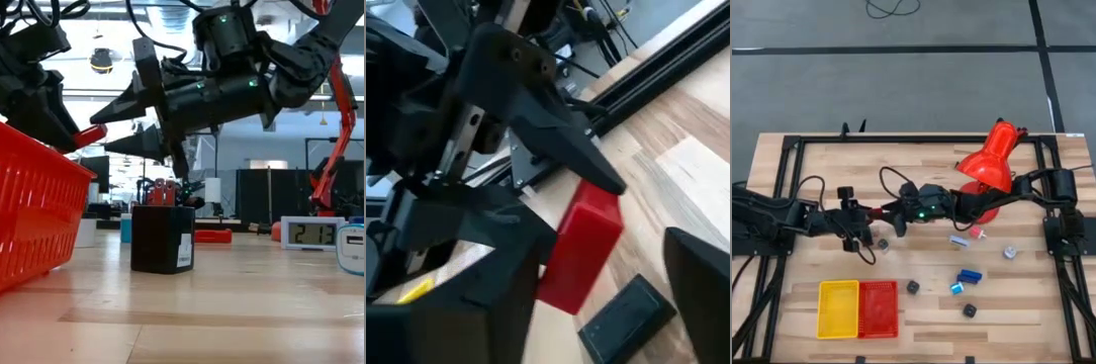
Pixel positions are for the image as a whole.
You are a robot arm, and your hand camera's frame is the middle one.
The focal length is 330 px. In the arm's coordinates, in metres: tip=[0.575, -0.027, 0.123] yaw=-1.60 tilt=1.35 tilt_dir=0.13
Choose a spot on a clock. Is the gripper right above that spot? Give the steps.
Clock: at (580, 246)
Going straight down, the gripper lands at: (605, 240)
Gap right in the picture ≈ -0.005 m
Gap up in the picture ≈ -0.006 m
Picture right, in the arm's axes = (cos(yaw), sin(yaw)) = (cos(-1.60), sin(-1.60)) = (-0.029, -1.000)
Picture up, in the arm's axes = (-sin(yaw), cos(yaw)) = (1.000, -0.029)
Move = gap right × picture right + gap up × picture up = -0.005 × (-0.029, -1.000) + (-0.006) × (1.000, -0.029) = (-0.006, 0.005) m
Goal = tip + move = (0.575, -0.027) + (-0.006, 0.005) = (0.569, -0.022) m
Length of the move = √((-0.006)² + 0.005²) = 0.008 m
Lined up (within 0.02 m)? 0.008 < 0.02, so yes
